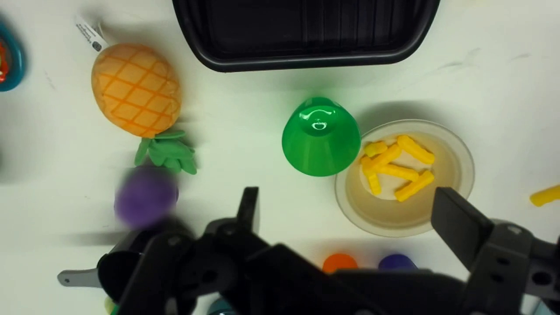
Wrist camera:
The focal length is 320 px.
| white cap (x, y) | not found |
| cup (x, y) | [321, 142] |
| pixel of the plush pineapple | [137, 90] |
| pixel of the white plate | [402, 228] |
